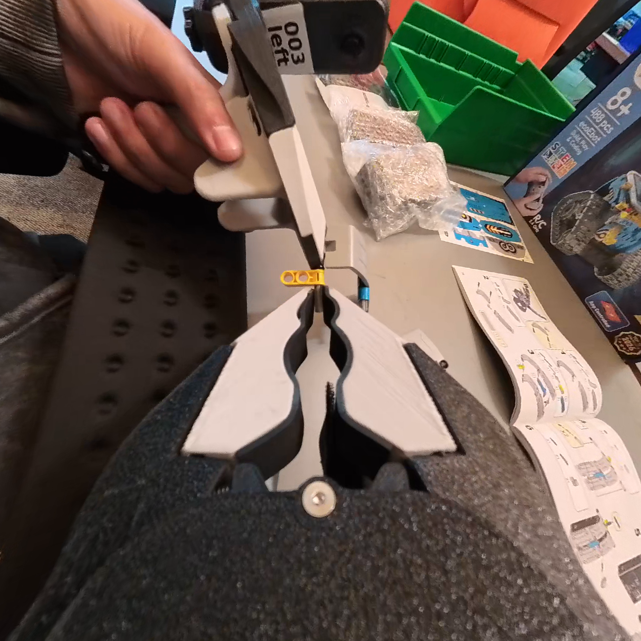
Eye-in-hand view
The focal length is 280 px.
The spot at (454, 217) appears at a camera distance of 34.2 cm.
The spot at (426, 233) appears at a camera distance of 34.6 cm.
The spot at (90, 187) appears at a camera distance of 95.5 cm.
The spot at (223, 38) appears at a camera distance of 14.9 cm.
